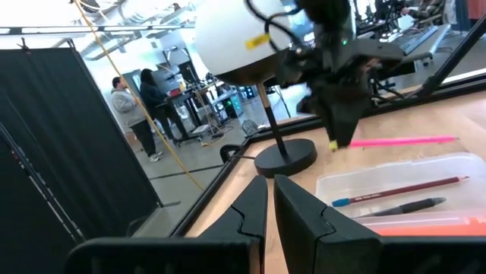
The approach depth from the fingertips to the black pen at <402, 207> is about 18.8 centimeters.
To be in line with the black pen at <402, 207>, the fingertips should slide 20.5 centimeters right.
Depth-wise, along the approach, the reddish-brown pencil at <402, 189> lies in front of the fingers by 22.4 centimeters.
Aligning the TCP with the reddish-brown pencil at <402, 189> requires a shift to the right.
